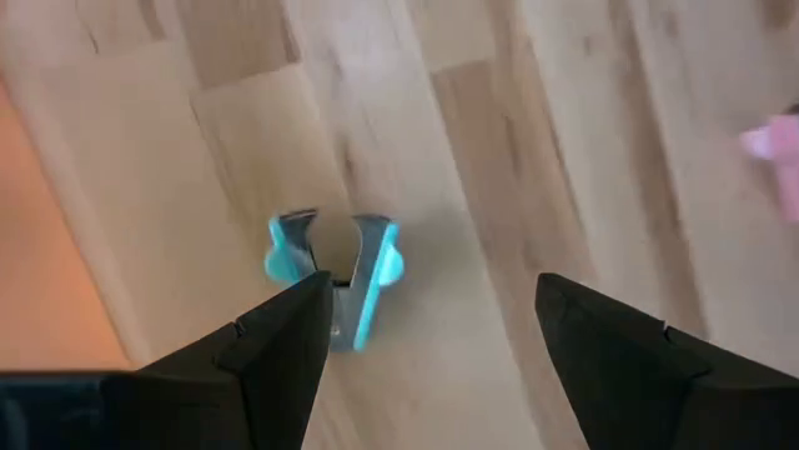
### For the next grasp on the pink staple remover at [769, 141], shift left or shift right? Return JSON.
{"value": "right"}

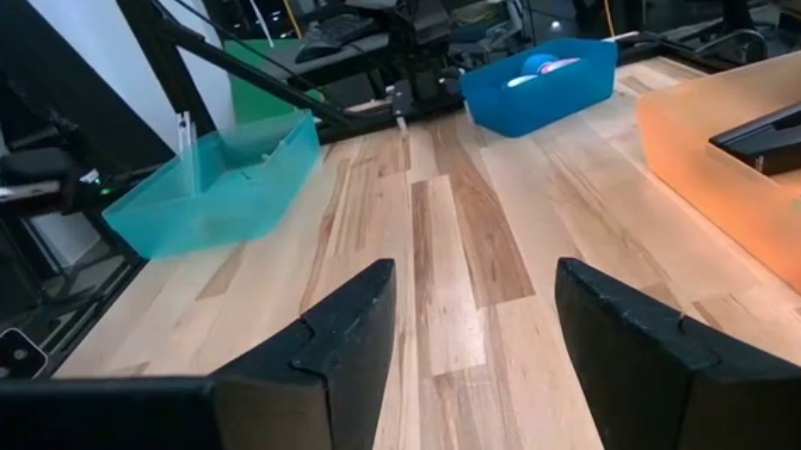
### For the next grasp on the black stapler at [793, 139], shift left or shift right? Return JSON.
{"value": "right"}

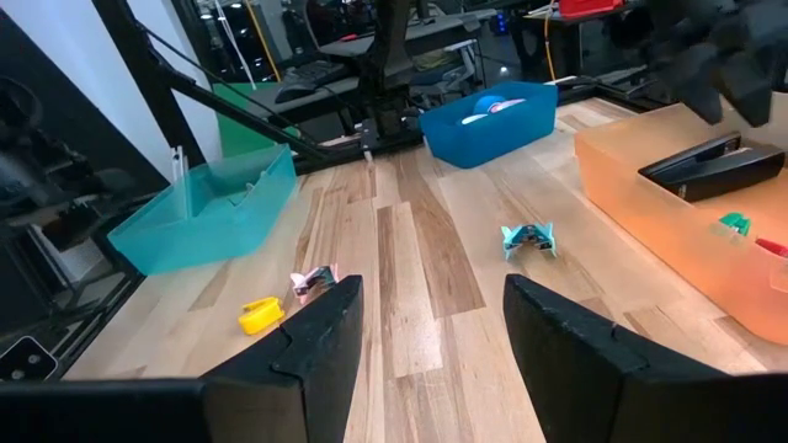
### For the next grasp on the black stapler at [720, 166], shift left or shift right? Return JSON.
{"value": "right"}

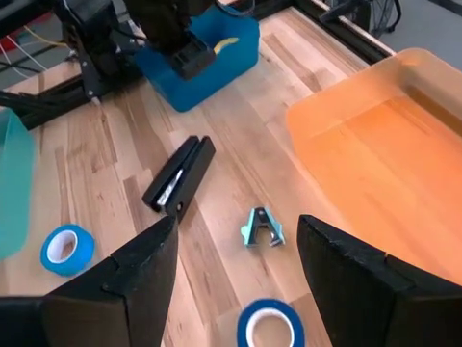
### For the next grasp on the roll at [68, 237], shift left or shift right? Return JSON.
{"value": "left"}

